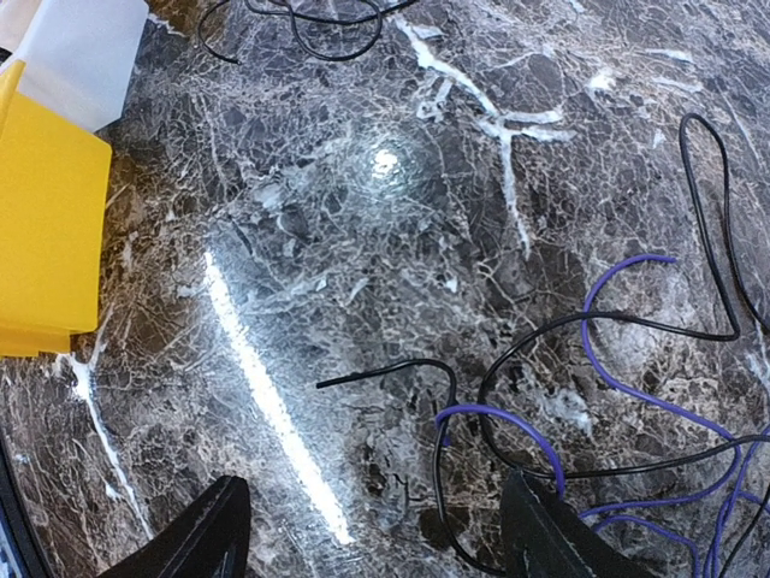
tool tip to the yellow bin at pixel (x=54, y=163), distance please
approx. 7.6 inches
Is the white bin at pixel (x=78, y=45) leftwards compared to the claw? Answer yes or no.
yes
By how much should the gripper move forward to bring its tips level with the white bin at pixel (x=78, y=45)?
approx. 5.1 inches
What is the vertical displacement of the white bin at pixel (x=78, y=45) from the gripper axis in the gripper frame?
5.4 inches up
